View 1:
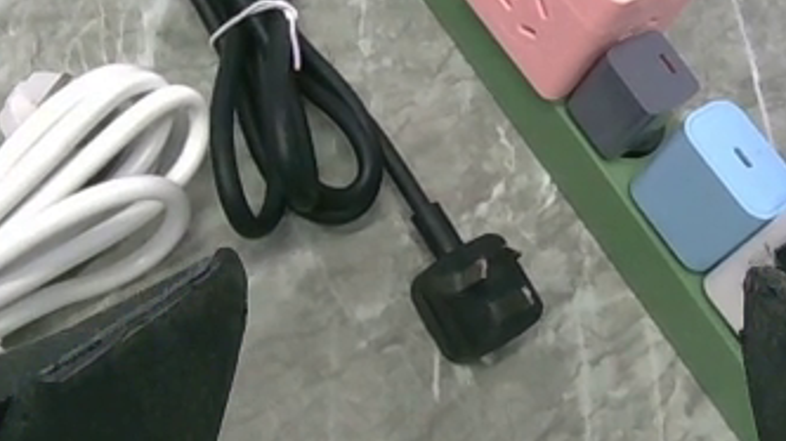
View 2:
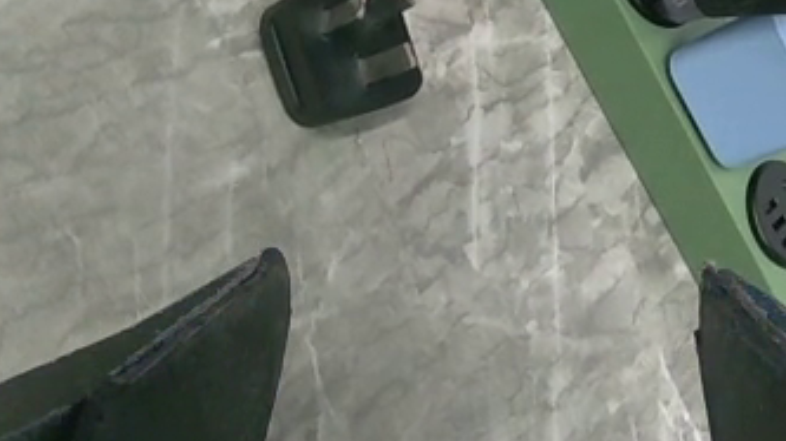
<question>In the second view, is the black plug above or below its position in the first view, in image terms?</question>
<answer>Above.</answer>
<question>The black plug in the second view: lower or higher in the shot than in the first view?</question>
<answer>Higher.</answer>
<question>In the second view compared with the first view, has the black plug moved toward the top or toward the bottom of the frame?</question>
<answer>Toward the top.</answer>
